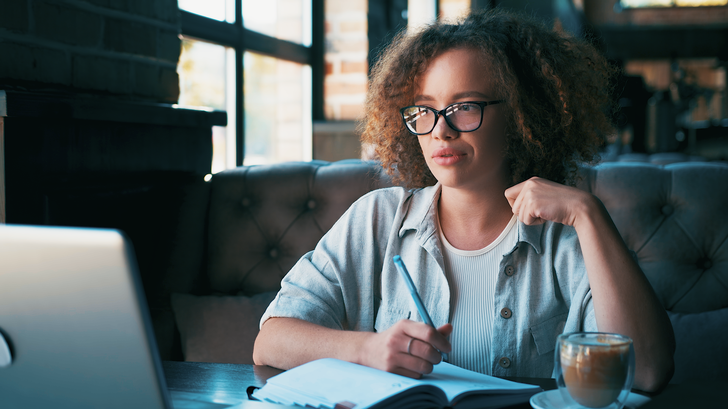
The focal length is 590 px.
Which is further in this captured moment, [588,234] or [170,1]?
[170,1]

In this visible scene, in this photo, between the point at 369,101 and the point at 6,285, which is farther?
the point at 369,101

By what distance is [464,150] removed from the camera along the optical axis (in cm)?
114

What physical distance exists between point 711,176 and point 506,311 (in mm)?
809

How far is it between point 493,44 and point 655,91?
786 centimetres

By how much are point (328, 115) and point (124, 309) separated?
320 centimetres

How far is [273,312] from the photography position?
111cm

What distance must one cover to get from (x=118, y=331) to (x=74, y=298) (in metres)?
0.05

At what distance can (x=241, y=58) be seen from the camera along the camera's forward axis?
104 inches

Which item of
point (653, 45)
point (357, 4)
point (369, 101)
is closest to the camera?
point (369, 101)

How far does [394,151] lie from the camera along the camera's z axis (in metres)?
1.45

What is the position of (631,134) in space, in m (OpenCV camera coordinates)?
(3.44, -0.90, 7.59)

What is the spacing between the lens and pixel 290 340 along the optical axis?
103 cm

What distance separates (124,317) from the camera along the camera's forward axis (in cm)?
53

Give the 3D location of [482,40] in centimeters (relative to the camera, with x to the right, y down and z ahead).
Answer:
(24, -33, 120)

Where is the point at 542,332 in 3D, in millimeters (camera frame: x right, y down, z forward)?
(338, 242, 1117)

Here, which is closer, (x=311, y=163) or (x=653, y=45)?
(x=311, y=163)

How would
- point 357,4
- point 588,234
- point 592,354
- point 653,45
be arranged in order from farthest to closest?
1. point 653,45
2. point 357,4
3. point 588,234
4. point 592,354

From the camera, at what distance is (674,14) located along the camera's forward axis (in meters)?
11.8

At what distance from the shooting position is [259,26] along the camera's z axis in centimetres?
285

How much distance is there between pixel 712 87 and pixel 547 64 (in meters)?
13.0

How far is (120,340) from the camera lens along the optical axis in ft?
1.78

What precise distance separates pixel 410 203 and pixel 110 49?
931 mm
